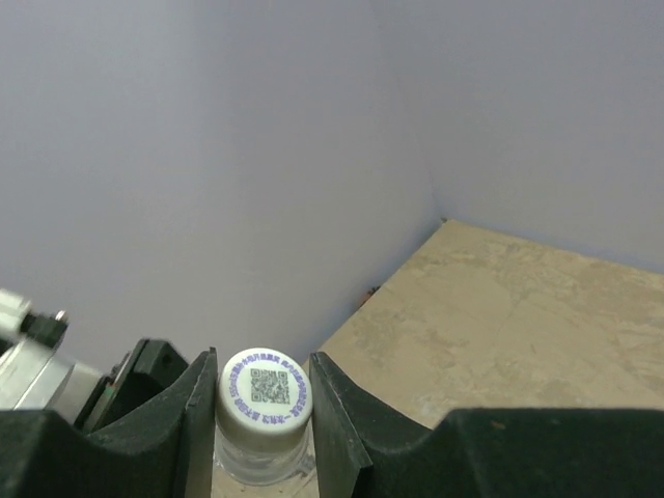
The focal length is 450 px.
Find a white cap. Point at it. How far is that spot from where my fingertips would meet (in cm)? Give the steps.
Where the fingertips would meet: at (265, 365), depth ≈ 14.6 cm
White cap: at (263, 398), depth ≈ 11.1 cm
Ahead = object depth − fingertip depth = 11.1 − 14.6 = -3.5 cm
Right of the fingertips ≈ 0.0 cm
Down from the fingertips ≈ 0.0 cm
Straight-line distance = √(ahead² + right² + down²) = √((-3.5)² + 0.0² + 0.0²) = 3.5 cm
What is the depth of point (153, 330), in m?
0.654
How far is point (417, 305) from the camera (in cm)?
76.6
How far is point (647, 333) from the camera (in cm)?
55.9
